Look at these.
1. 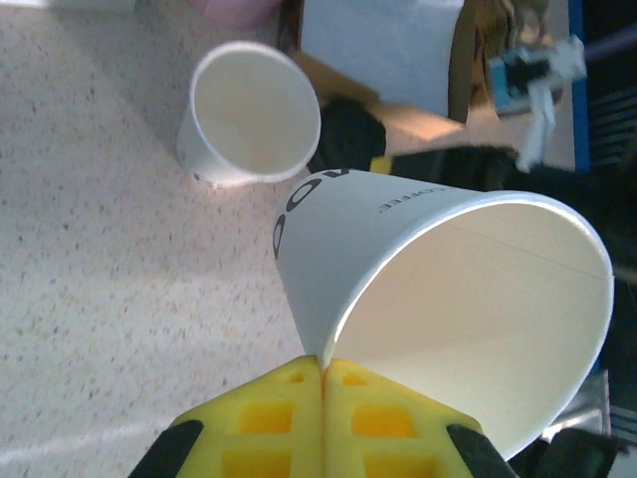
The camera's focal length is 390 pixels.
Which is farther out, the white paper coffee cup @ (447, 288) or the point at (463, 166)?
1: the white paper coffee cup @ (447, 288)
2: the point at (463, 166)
2
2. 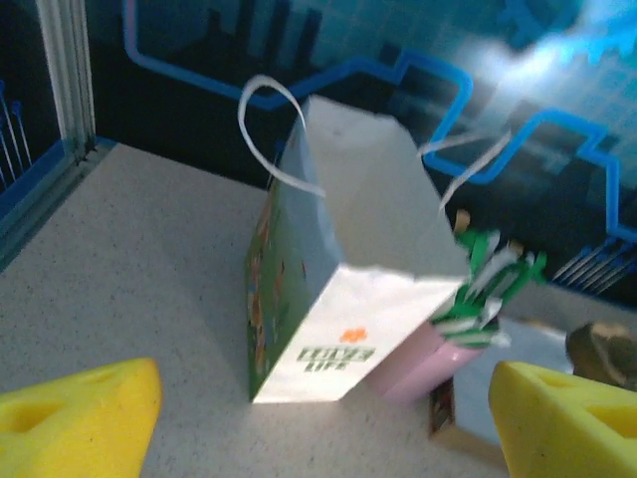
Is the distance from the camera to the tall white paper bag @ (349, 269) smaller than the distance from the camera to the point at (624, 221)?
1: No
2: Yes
2
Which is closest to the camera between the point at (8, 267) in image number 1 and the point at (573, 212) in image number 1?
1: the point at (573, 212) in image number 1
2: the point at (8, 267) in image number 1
1
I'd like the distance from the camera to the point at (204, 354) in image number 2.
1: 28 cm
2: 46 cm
2
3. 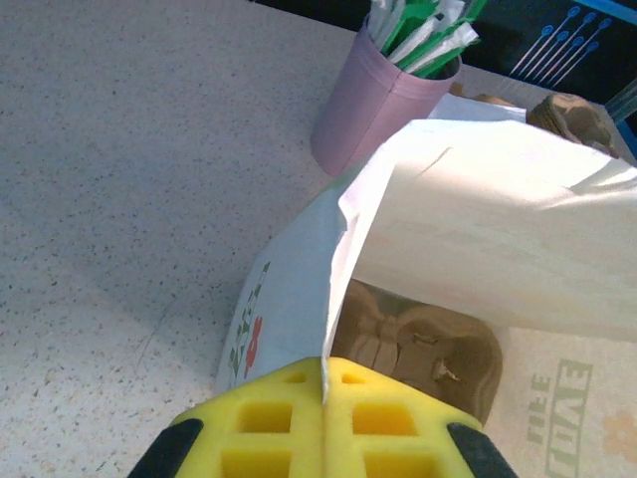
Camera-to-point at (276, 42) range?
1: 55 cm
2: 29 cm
1
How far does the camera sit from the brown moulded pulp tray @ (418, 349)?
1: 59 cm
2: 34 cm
2
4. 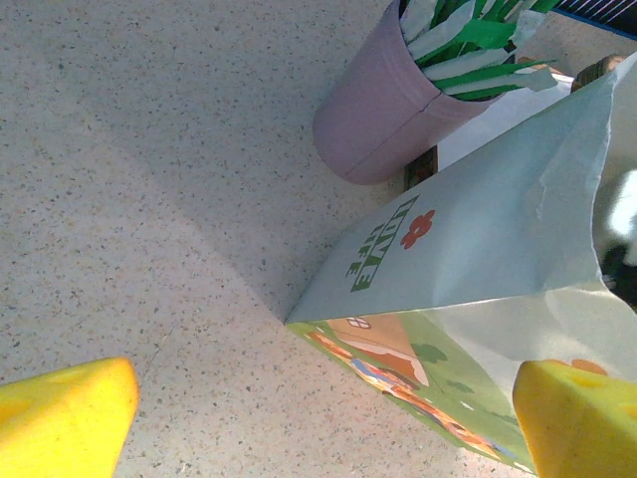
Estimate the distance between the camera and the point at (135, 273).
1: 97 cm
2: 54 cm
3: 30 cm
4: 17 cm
3
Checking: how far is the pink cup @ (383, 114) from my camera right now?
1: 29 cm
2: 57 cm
1
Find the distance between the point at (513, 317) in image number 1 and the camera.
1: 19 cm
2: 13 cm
2
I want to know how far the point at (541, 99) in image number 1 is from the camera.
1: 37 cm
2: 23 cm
2
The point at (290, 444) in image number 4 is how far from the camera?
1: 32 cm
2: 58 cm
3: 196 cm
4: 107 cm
1
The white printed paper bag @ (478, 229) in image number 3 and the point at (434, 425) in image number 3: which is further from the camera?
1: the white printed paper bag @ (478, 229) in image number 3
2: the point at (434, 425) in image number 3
1
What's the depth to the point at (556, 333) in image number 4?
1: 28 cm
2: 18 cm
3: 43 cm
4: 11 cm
4
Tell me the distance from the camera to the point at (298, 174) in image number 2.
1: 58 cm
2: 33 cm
2
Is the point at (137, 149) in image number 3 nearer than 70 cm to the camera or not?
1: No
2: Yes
2
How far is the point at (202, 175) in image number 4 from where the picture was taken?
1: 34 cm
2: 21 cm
1
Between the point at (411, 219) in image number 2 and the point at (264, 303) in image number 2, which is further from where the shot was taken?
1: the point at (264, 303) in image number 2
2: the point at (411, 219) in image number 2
1
